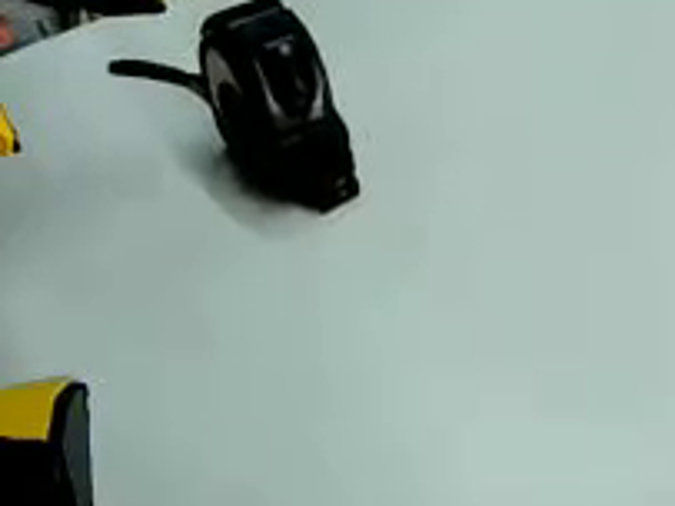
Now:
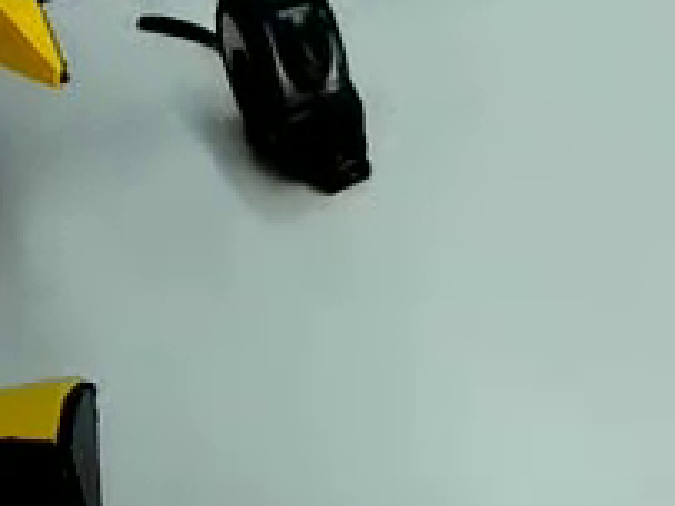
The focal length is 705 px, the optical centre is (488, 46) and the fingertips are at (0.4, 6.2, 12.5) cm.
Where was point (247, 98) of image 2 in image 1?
[233, 129]
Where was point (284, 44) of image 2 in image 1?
[272, 74]
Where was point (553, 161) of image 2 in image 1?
[528, 171]
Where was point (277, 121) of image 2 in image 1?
[268, 147]
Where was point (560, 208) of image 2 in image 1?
[538, 212]
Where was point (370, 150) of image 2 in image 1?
[357, 170]
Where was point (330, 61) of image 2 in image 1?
[316, 88]
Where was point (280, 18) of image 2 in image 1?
[267, 49]
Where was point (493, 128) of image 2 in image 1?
[468, 145]
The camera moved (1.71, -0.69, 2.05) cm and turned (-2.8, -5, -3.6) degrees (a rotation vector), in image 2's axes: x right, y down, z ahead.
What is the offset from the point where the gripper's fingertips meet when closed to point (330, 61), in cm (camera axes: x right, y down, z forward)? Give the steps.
Match in image 1: (316, 88)
Lens distortion: small
Corrected for the turn = (316, 88) rotated by (2.8, 5, 3.6) degrees = (379, 44)
Parallax in x = 379 - 330 = 49 px
Pixels from centre = 379 - 488 = -109 px
Depth = (focal length * move right - pixels from centre * move ahead) / parallax = (705 * 1.71 - (-109) * 2.05) / 49 = (1205.55 - (-223.45)) / 49 = 1429 / 49 = 29.2 cm
Right of the camera ~ -6.7 cm
Down from the camera ~ 0.6 cm
From the fingertips = (right, down, depth) - fingertips = (-6.7, 0.6, 29.2) - (0.4, 6.2, 12.5) = (-7.1, -5.6, 16.7) cm
Is that point where the fingertips would close? no
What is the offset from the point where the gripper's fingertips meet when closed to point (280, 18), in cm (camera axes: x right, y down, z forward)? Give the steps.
Match in image 1: (267, 49)
Lens distortion: small
Corrected for the turn = (267, 49) rotated by (2.8, 5, 3.6) degrees = (334, 3)
Parallax in x = 334 - 280 = 54 px
Pixels from centre = 334 - 488 = -154 px
Depth = (focal length * move right - pixels from centre * move ahead) / parallax = (705 * 1.71 - (-154) * 2.05) / 54 = (1205.55 - (-315.7)) / 54 = 1521.25 / 54 = 28.2 cm
Right of the camera ~ -8.6 cm
Down from the camera ~ -1.2 cm
From the fingertips = (right, down, depth) - fingertips = (-8.6, -1.2, 28.2) - (0.4, 6.2, 12.5) = (-9.0, -7.4, 15.7) cm
Is that point where the fingertips would close? no
